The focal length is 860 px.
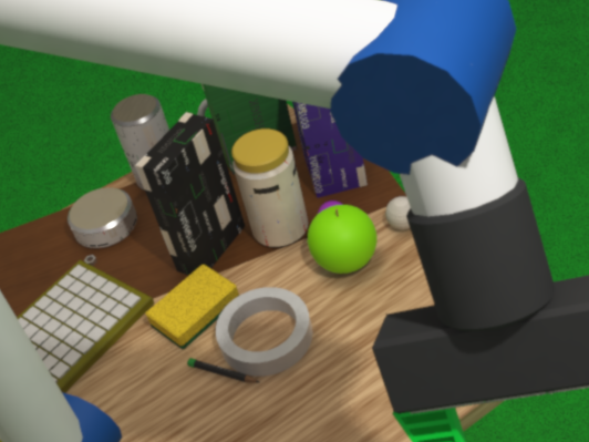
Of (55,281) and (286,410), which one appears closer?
(286,410)

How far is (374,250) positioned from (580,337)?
1.913 feet

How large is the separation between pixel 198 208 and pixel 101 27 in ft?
1.969

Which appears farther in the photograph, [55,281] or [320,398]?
[55,281]

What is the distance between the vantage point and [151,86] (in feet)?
9.456

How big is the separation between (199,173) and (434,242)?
1.872ft

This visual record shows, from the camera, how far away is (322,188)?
3.608 feet

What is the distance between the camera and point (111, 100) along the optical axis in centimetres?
286.7

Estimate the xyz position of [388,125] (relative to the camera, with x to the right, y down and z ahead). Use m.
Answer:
(0.046, -0.047, 0.424)

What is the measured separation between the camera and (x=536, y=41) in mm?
2685

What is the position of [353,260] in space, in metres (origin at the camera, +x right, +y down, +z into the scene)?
(0.066, 0.045, 0.968)

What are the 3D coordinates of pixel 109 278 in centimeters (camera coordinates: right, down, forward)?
(-22.6, 7.0, 105.1)

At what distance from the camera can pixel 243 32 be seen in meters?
0.404

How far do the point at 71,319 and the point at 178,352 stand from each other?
141 millimetres

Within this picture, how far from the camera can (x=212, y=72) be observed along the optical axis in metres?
0.417

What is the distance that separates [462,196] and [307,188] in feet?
2.293

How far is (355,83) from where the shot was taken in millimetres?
412

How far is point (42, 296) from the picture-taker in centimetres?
104.9

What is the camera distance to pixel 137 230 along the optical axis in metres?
1.125

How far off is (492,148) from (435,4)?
0.076 metres
